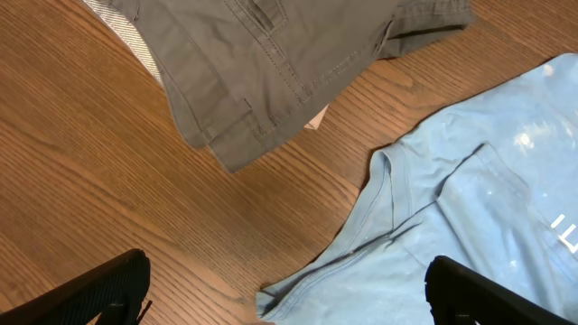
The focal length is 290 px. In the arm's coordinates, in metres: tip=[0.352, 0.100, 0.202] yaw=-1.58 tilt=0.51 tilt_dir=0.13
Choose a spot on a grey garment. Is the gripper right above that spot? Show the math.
Grey garment: pixel (253, 62)
Going straight down, the gripper lands at: (303, 206)
Error right in the picture ≈ -0.040 m
Error up in the picture ≈ 0.123 m
Picture right, in the arm's axes = (cos(yaw), sin(yaw)) = (cos(-1.58), sin(-1.58)) = (-0.009, -1.000)
Picture up, in the arm's axes = (-sin(yaw), cos(yaw)) = (1.000, -0.009)
Move = error right × picture right + error up × picture up = -0.040 × (-0.009, -1.000) + 0.123 × (1.000, -0.009) = (0.123, 0.039) m
New position = tip + move = (0.352, 0.100) + (0.123, 0.039) = (0.475, 0.139) m
Length of the move = √(0.123² + 0.039²) = 0.129 m
Lined up (within 0.02 m)? 0.129 ≥ 0.02, so no
